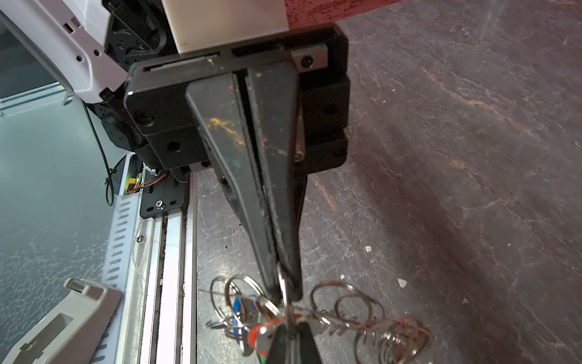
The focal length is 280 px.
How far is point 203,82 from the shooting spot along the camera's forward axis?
11.1 cm

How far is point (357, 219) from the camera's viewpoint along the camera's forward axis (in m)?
0.35

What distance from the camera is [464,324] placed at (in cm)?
27.7

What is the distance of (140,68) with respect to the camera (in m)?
0.12

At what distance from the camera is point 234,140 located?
10.1 cm

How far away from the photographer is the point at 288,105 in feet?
0.35

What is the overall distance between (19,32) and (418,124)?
484 mm

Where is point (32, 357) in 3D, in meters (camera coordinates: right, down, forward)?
(-0.268, 0.171, 0.291)

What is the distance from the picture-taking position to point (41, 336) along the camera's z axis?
301 millimetres

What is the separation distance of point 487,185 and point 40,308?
0.58 metres

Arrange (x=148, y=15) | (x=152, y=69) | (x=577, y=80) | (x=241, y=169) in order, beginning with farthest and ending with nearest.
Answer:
(x=577, y=80)
(x=148, y=15)
(x=152, y=69)
(x=241, y=169)

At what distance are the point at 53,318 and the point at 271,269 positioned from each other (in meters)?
0.36

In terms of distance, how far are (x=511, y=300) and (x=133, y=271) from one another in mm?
433

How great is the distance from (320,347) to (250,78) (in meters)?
0.27

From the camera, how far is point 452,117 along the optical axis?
1.349 feet

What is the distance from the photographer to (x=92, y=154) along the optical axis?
20.03 inches

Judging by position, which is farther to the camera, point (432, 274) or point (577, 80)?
point (577, 80)

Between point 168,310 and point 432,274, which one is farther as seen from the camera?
point 168,310

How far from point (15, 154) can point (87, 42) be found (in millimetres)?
425

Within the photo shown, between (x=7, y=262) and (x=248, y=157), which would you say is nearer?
(x=248, y=157)

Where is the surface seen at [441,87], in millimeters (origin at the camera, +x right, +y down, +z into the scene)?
(237, -140, 447)

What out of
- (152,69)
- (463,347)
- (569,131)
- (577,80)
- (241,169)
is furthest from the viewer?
(577,80)

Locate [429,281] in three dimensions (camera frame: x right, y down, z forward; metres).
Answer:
(0.147, 0.099, 0.303)
